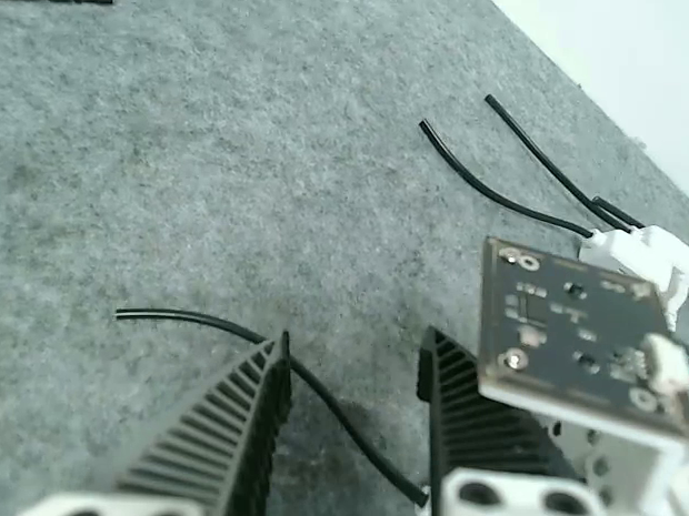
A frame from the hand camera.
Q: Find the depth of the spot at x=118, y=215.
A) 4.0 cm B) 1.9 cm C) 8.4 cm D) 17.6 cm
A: D) 17.6 cm
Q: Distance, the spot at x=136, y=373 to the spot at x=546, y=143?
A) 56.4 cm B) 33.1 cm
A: B) 33.1 cm
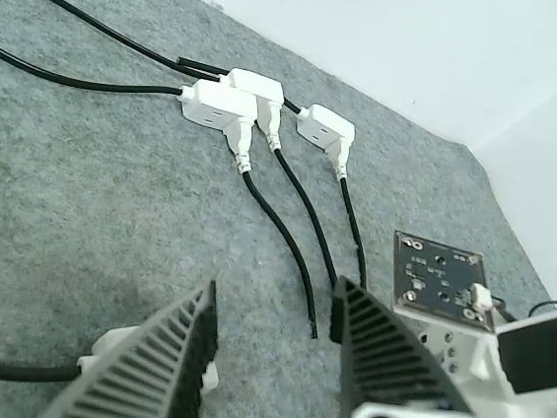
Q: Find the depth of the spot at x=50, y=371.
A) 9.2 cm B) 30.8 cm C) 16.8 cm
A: C) 16.8 cm
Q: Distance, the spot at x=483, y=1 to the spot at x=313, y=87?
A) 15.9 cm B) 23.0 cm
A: B) 23.0 cm
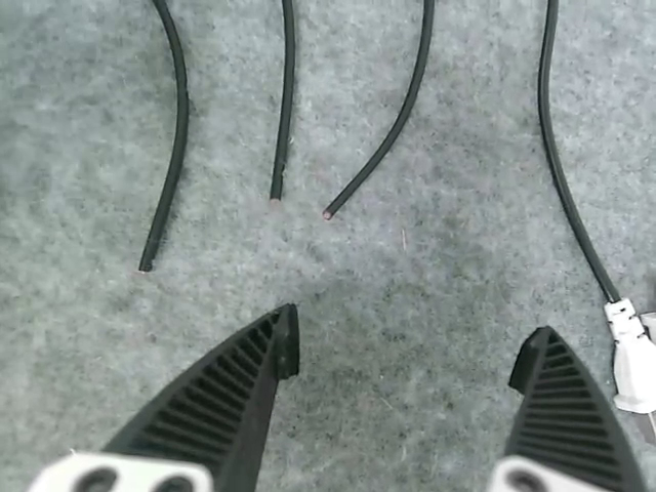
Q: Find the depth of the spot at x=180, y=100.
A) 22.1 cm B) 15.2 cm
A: B) 15.2 cm
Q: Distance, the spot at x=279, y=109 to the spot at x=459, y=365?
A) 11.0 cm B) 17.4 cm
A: A) 11.0 cm
